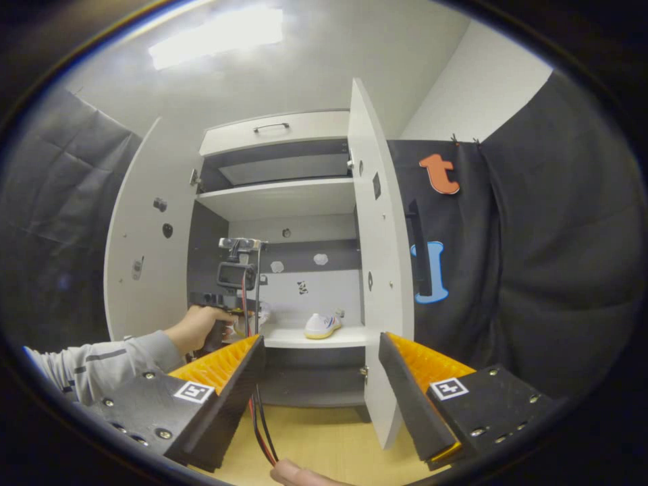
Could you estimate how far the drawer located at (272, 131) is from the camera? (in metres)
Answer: approximately 0.625 m
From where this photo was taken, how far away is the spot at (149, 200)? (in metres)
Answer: approximately 0.365 m
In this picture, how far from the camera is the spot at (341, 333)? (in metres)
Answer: approximately 0.535 m
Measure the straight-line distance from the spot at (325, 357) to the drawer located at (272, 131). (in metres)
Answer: approximately 0.894 m
